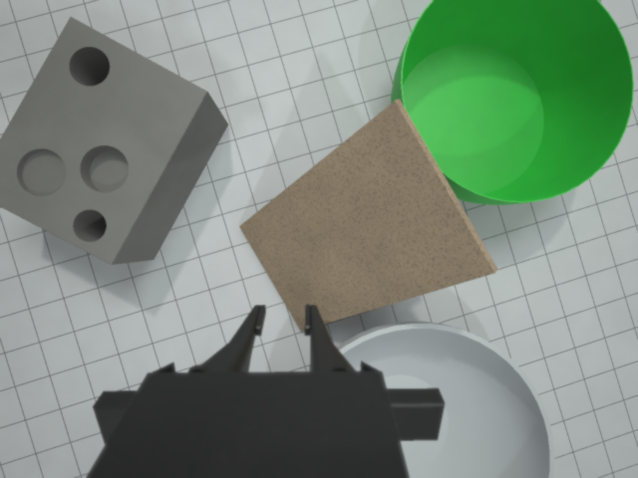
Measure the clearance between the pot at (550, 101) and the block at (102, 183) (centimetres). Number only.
14.6
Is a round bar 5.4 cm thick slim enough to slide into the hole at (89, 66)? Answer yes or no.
No.
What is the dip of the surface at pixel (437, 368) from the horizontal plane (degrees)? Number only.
23
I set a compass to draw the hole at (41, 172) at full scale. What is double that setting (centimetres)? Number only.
3.5
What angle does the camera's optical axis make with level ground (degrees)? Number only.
87
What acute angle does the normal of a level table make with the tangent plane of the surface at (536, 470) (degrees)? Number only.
10
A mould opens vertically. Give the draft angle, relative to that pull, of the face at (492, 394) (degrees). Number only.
52
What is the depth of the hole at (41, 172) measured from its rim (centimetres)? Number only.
0.5
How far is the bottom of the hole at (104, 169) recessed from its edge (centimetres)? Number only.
1.2
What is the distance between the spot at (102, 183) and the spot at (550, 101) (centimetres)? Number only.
41.3
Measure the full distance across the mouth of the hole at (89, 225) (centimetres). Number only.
2.4
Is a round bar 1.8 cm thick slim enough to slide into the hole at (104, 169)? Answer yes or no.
Yes.
